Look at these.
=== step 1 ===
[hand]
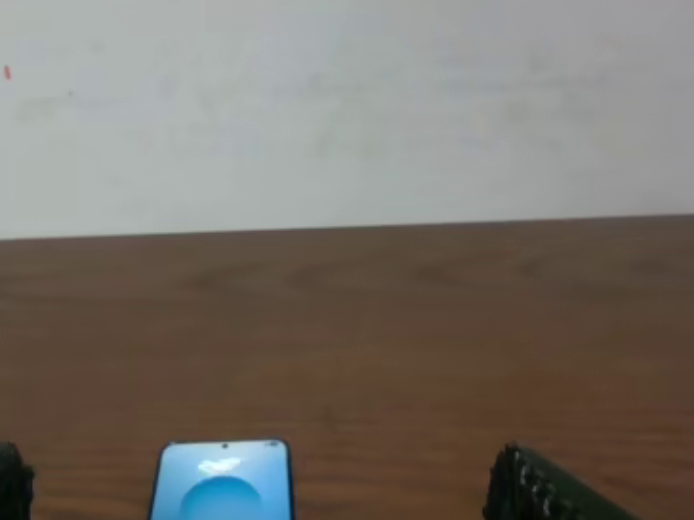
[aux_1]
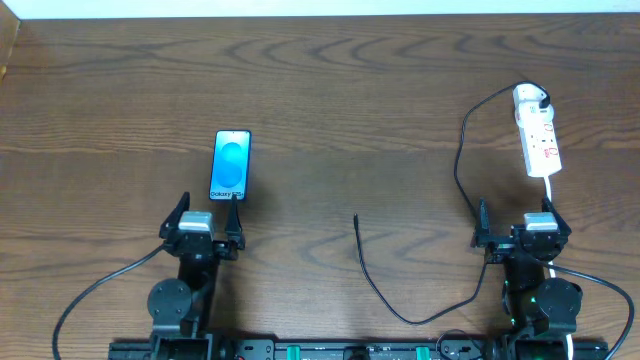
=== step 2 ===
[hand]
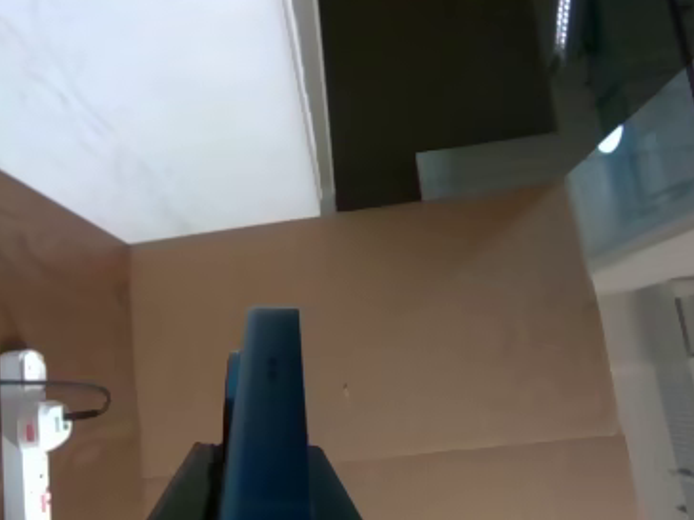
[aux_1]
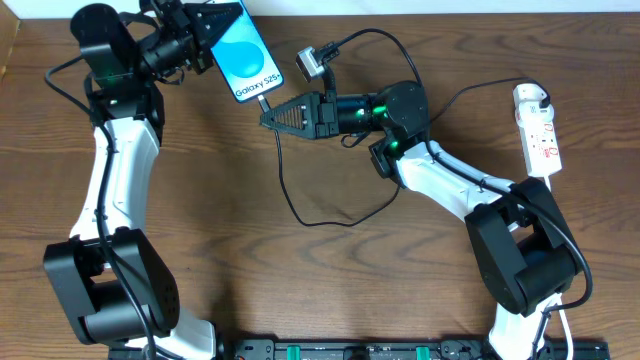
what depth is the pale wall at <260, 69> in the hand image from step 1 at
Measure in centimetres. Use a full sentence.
The camera is separated from the pale wall at <260, 69> in the hand image from step 1 by 55.6 cm.

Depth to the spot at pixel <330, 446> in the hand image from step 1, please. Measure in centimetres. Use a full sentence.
Looking through the camera, the spot at pixel <330, 446> in the hand image from step 1 is about 36.9 cm away.

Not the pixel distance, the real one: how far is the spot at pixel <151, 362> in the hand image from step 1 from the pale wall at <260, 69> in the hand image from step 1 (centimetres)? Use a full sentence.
distance from the spot at pixel <151, 362> in the hand image from step 1 to the pale wall at <260, 69> in the hand image from step 1 is roughly 28.4 cm

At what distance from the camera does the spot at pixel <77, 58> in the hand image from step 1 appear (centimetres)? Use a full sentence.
Seen from the camera, the spot at pixel <77, 58> in the hand image from step 1 lies at a depth of 52.2 cm.

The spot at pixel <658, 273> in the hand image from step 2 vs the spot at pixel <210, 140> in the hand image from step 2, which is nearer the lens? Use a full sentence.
Between the spot at pixel <658, 273> in the hand image from step 2 and the spot at pixel <210, 140> in the hand image from step 2, the one that comes first in depth is the spot at pixel <210, 140> in the hand image from step 2.

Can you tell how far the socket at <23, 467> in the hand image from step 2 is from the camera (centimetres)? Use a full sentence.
Measured from the camera, the socket at <23, 467> in the hand image from step 2 is 59.5 cm away.

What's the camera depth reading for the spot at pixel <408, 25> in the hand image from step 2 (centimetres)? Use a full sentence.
The distance from the camera to the spot at pixel <408, 25> in the hand image from step 2 is 97.3 cm.

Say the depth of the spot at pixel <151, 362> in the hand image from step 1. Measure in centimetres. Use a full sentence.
The spot at pixel <151, 362> in the hand image from step 1 is at a depth of 42.9 cm.

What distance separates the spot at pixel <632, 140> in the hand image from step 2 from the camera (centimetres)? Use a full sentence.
The estimated depth of the spot at pixel <632, 140> in the hand image from step 2 from the camera is 346.1 cm.

